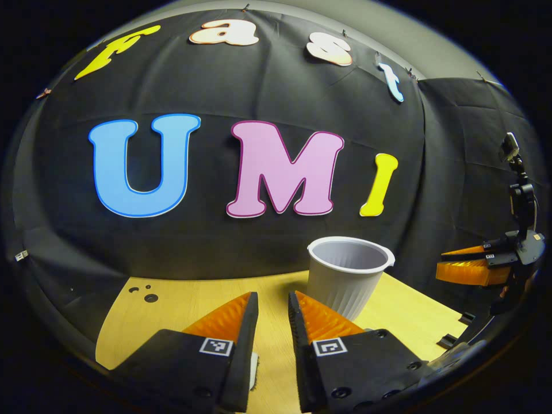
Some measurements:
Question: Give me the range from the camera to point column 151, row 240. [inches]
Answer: About 18.4 inches.

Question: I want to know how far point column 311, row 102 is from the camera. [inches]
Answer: About 18.3 inches.

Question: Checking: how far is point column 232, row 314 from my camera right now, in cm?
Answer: About 10.0 centimetres.

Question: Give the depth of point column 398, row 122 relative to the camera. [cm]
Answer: About 58.3 centimetres.

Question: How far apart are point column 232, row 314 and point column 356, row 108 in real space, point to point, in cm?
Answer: About 69.7 centimetres.

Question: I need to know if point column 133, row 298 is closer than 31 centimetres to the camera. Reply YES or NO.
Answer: NO.

